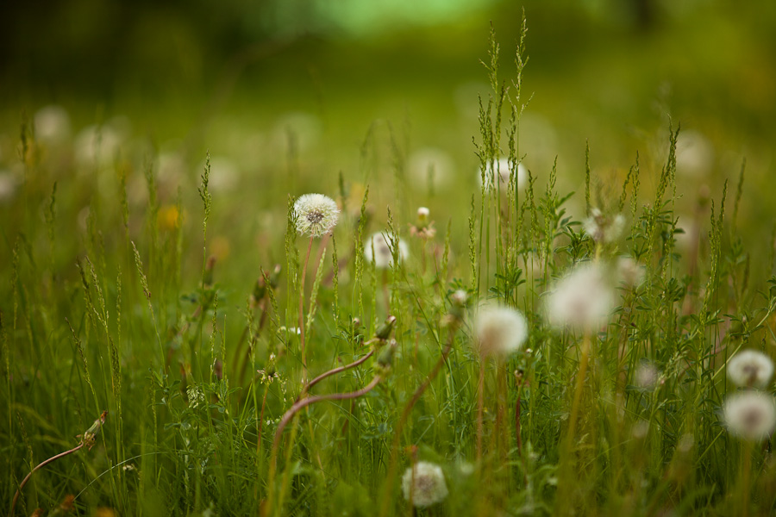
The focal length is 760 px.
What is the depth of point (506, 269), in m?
0.60
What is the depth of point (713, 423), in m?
0.59
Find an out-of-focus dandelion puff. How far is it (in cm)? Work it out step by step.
Pixel: (581, 298)
Edge pixels: (551, 322), (606, 277)
Size in the image = sqrt((606 - 551)^2 + (322 - 277)^2) = 71 px
Physical size: about 4.5 cm
Distance = focal length * physical size / size in the image = 760 * 4.5 / 71 = 48.2 cm
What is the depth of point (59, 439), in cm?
66.9
